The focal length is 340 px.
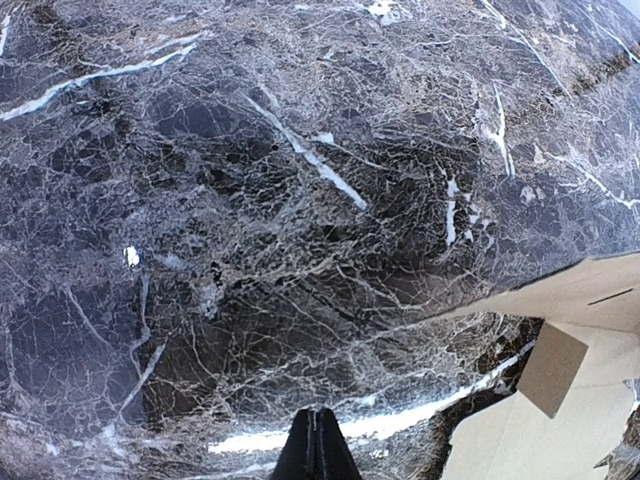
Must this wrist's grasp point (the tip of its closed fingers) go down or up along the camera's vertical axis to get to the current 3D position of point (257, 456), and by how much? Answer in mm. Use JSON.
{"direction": "down", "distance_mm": 56}

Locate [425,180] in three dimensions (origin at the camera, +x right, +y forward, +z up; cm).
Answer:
(6.4, 18.4, 3.4)

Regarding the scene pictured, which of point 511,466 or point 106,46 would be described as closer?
point 106,46

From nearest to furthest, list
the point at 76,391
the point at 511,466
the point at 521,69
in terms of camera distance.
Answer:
the point at 76,391, the point at 511,466, the point at 521,69

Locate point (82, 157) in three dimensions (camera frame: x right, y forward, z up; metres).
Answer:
(-0.119, 0.148, 0.044)

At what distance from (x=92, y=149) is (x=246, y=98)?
86 millimetres

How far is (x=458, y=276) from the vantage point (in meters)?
0.18

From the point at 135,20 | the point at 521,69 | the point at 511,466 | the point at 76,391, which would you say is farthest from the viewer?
the point at 521,69

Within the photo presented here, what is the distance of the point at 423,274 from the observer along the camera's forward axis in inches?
7.03

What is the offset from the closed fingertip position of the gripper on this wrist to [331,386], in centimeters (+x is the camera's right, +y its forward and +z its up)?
(0.8, 7.0, -1.9)

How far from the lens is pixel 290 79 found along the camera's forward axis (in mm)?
174

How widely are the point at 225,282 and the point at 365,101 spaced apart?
0.12 m

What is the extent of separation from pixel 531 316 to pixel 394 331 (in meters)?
0.10

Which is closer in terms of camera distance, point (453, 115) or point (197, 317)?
point (197, 317)

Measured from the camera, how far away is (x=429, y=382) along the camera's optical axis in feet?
0.57

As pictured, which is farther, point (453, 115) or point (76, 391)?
point (453, 115)

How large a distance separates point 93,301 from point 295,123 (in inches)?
5.39

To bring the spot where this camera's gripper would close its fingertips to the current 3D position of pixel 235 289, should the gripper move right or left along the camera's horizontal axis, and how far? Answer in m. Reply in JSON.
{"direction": "left", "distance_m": 0.038}

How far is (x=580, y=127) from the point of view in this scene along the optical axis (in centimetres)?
22.7

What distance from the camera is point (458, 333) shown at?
180 millimetres

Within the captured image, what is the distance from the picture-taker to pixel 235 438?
15.0 centimetres

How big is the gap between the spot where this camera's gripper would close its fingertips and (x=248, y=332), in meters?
0.07

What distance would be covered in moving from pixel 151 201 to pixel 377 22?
177 mm

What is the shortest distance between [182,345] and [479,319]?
0.17 meters

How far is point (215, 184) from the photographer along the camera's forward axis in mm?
161

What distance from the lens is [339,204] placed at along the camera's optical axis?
0.566 feet

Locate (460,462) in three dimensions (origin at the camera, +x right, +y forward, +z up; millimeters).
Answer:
(95, 173, -141)
